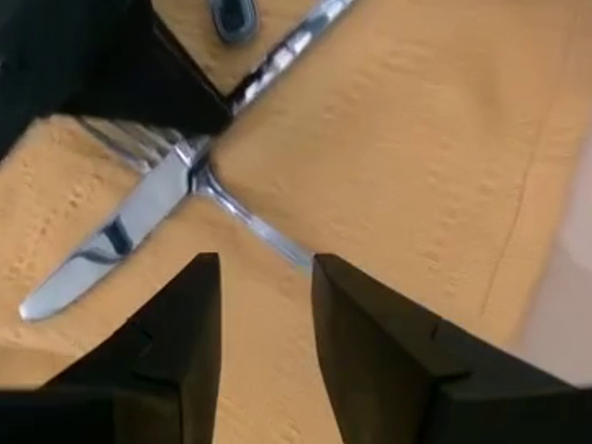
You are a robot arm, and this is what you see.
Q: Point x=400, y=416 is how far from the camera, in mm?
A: Its depth is about 70mm.
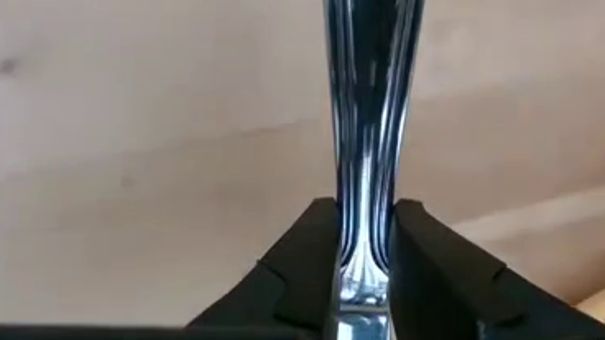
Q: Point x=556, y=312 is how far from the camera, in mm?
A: Its depth is about 63mm.
